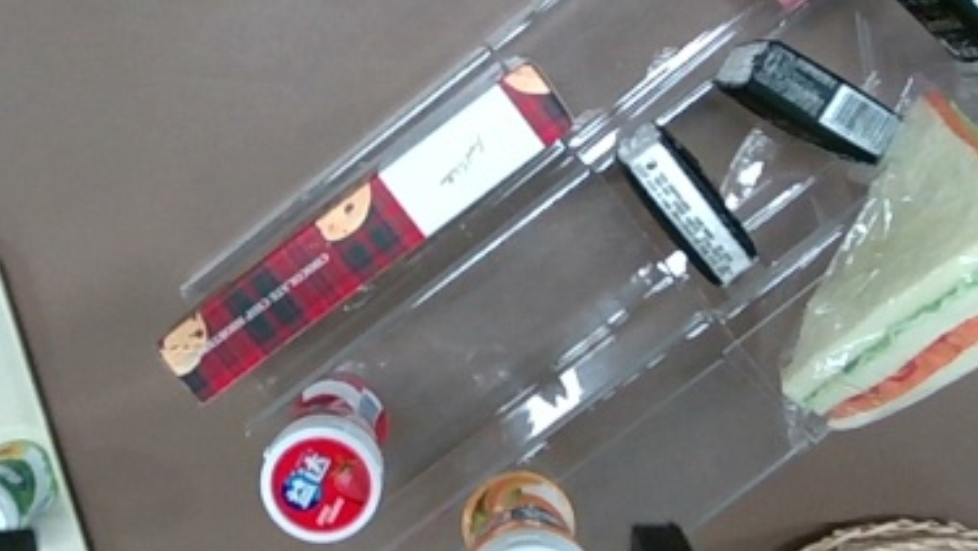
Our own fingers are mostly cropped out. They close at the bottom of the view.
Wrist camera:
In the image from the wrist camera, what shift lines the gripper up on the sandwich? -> Slide 21.2cm to the right and 0.1cm up.
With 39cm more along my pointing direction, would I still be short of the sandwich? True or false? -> false
